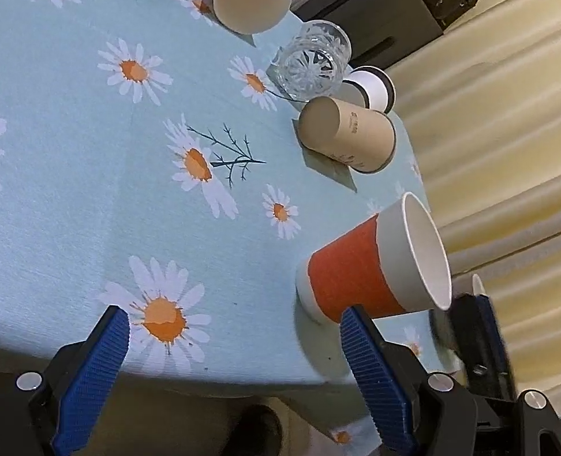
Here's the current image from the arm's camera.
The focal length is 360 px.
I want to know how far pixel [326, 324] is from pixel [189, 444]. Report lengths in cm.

47.9 cm

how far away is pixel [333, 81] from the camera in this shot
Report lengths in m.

0.330 m

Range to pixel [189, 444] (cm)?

55.0 cm

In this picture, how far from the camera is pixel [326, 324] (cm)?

25.7 cm

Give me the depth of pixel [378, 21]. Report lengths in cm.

107.9 cm

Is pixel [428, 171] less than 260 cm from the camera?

yes

